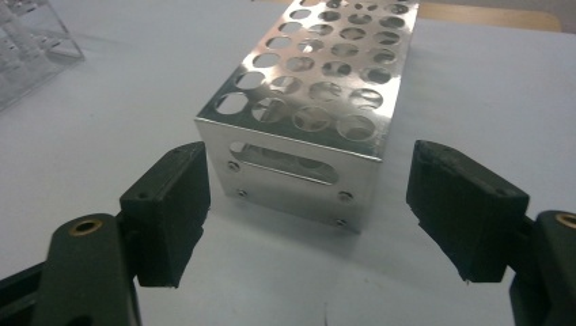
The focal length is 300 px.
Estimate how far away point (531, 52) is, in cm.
30.6
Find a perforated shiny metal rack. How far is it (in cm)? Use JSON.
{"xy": [292, 121], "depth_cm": 15.4}
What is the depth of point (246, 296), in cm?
17.0
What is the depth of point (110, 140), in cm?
26.6
